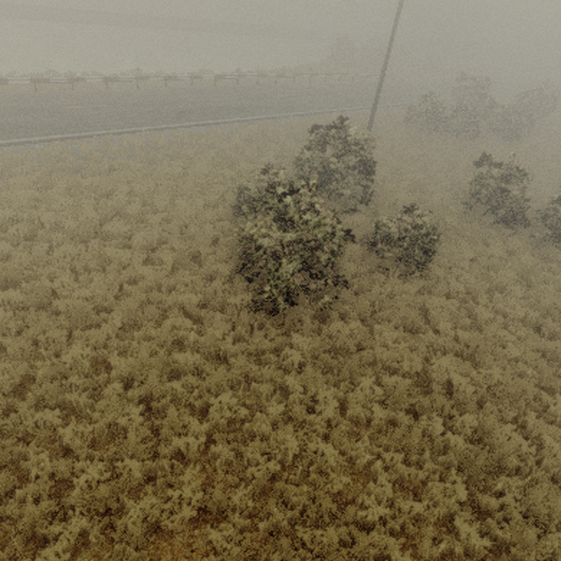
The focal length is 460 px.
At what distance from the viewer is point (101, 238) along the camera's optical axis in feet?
48.1

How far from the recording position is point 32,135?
794 inches

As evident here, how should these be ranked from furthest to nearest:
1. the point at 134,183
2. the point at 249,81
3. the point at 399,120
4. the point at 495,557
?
1. the point at 249,81
2. the point at 399,120
3. the point at 134,183
4. the point at 495,557

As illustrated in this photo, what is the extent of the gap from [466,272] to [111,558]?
1284cm

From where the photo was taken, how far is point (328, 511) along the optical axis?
772 cm

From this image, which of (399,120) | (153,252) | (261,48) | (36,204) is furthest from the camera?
(261,48)

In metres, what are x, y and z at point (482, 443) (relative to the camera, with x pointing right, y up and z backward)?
(4.23, -3.35, -9.59)

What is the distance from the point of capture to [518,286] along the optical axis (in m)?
14.3

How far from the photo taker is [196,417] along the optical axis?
966 cm

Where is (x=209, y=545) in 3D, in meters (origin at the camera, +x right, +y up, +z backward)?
(-1.09, -4.15, -7.75)

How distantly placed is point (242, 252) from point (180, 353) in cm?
365

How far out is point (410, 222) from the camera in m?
13.7

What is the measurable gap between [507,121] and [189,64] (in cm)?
2866

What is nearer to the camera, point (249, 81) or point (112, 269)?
point (112, 269)

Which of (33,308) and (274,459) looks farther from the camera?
(33,308)

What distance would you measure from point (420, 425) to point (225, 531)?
171 inches

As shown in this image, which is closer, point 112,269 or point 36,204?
point 112,269

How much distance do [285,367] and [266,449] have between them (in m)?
2.54

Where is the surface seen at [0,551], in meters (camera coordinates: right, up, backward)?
(-3.78, -3.65, -6.90)
